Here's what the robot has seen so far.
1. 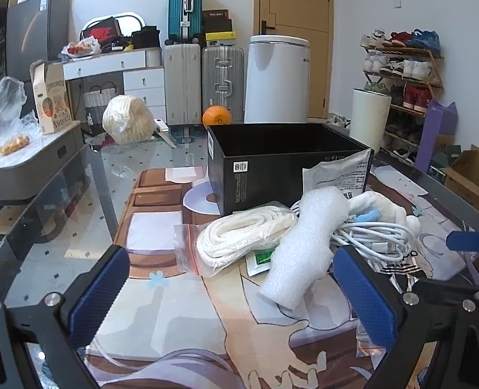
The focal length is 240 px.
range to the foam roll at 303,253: 153 millimetres.
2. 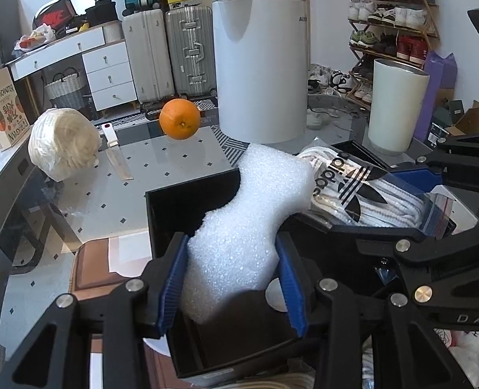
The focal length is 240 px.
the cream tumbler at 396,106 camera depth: 256 millimetres.
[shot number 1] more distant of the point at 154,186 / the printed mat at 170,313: The point at 154,186.
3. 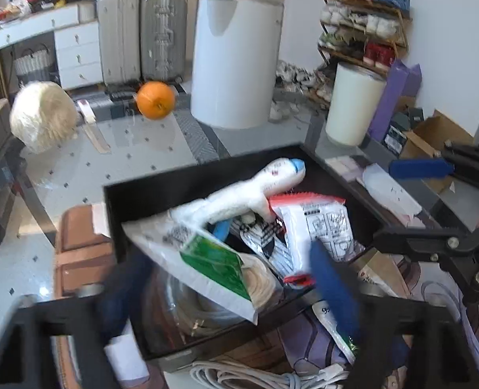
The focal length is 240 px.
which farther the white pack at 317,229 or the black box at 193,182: The black box.
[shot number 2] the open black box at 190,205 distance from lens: 163 millimetres.
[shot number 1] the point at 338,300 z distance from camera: 165 millimetres.
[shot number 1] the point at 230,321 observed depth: 151 millimetres.
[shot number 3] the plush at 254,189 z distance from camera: 175 millimetres.
